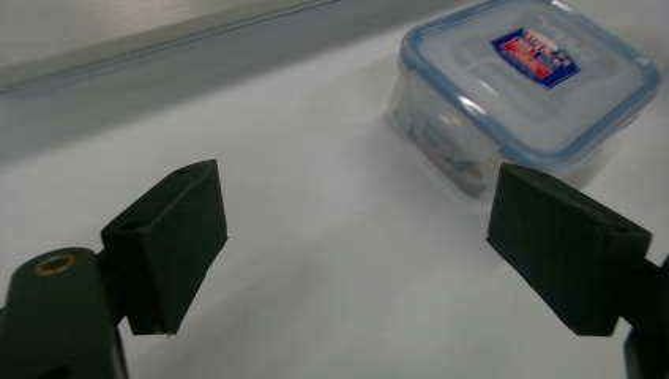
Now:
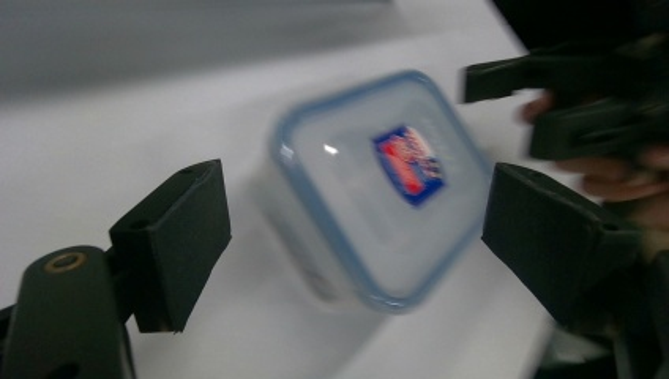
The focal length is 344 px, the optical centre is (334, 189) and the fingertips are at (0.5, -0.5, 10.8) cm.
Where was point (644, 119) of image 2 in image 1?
out of view
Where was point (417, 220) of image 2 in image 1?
[554, 98]
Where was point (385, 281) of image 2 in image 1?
[534, 144]
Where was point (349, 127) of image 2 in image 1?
[468, 36]
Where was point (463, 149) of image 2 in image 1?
[594, 42]
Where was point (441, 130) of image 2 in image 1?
[564, 30]
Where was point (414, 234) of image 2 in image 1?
[554, 109]
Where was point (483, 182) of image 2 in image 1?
[629, 66]
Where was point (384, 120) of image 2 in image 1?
[501, 28]
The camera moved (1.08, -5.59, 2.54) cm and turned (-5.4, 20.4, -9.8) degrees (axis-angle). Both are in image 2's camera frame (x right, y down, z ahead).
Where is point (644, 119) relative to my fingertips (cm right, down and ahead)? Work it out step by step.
In image 1: out of view, so can't triangulate
Depth by eye ~ 16.1 cm
Right of the camera ~ 14.7 cm
Down from the camera ~ -3.3 cm
Offset = (right, down, depth) - fingertips = (14.7, -3.3, 16.1) - (0.5, -0.5, 10.8) = (14.2, -2.8, 5.3) cm
Is that point where the fingertips would close? no
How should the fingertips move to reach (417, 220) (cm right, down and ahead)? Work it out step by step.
In image 1: (554, 98)
Lens distortion: small
Corrected for the turn = (554, 98) rotated by (5.4, -20.4, 9.8) degrees = (424, 103)
Shift in y = 103 - 220 = -117 px
Pixels from centre = 103 - 189 = -86 px
Depth = (focal length * move down - pixels from centre * move ahead) / shift = (344 * (-5.59) - (-86) * 2.54) / (-117) = (-1922.96 - (-218.44)) / (-117) = -1704.52 / (-117) = 14.6 cm
Right of the camera = (x - centre x) * depth / focal length = (417 - 334) * 14.6 / 344 = 3.5 cm
Down from the camera = (y - centre y) * depth / focal length = (220 - 189) * 14.6 / 344 = 1.3 cm
Offset = (right, down, depth) - fingertips = (3.5, 1.3, 14.6) - (0.5, -0.5, 10.8) = (3.0, 1.8, 3.8) cm
Is that point where the fingertips would close? no
